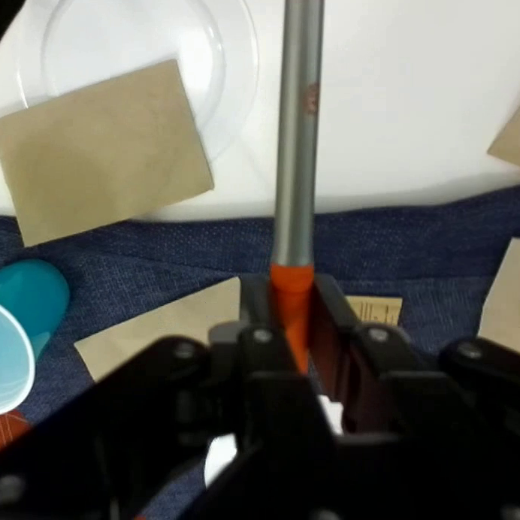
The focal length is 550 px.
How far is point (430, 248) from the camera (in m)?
0.407
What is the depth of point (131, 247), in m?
0.447
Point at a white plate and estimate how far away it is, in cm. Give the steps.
Position in the image: (107, 26)
Endpoints: (16, 69), (257, 69)
Span in pixels = 257 - 16 = 241 px
True span ≈ 18.2 cm
Distance = focal length * true span / span in pixels = 550 * 18.2 / 241 = 41.5 cm
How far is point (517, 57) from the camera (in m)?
0.369
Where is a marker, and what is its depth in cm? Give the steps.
Position in the image: (293, 270)
Endpoints: (277, 174), (314, 175)
Span in pixels = sqrt((314 - 277)^2 + (175 - 174)^2) = 37 px
True span ≈ 1.1 cm
Distance = focal length * true span / span in pixels = 550 * 1.1 / 37 = 16.4 cm
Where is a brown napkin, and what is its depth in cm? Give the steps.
Position in the image: (100, 149)
Endpoints: (7, 185), (194, 124)
Span in pixels = sqrt((194 - 7)^2 + (185 - 124)^2) = 197 px
True span ≈ 15.9 cm
Distance = focal length * true span / span in pixels = 550 * 15.9 / 197 = 44.4 cm
